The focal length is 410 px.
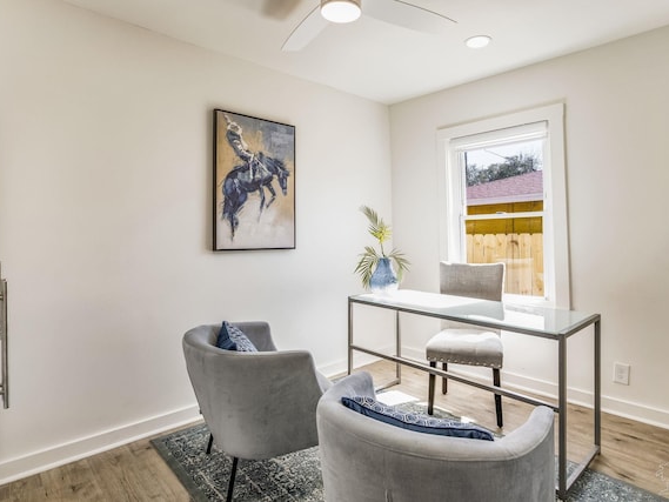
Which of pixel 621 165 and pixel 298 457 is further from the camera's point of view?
pixel 621 165

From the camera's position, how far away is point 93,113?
2.34 m

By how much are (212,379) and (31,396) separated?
1.16 metres

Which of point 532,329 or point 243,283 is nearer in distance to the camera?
point 532,329

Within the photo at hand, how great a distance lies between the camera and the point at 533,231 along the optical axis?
3.19m

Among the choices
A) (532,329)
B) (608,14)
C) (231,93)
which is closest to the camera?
(532,329)

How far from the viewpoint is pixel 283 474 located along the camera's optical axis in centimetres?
210

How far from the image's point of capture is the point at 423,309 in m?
2.52

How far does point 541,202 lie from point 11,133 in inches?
134

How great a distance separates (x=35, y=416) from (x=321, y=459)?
184 cm

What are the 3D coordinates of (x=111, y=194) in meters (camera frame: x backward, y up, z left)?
(-2.41, 0.33, 1.29)

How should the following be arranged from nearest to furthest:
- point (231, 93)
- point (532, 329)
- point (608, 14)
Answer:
point (532, 329)
point (608, 14)
point (231, 93)

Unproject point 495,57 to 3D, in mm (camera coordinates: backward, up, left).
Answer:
(-2898, 1389, -1155)

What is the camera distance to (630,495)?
1.87 m

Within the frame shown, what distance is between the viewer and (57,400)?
2248 millimetres

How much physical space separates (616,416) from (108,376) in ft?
10.6

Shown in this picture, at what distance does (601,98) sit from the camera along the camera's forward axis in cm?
272

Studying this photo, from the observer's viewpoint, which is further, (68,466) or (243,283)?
(243,283)

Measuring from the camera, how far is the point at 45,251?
7.22 feet

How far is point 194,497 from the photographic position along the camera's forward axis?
1927 mm

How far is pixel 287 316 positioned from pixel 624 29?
9.79 ft

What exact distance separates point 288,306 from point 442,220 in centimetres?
156

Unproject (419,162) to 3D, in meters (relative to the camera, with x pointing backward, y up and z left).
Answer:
(-3.83, 0.83, -0.80)
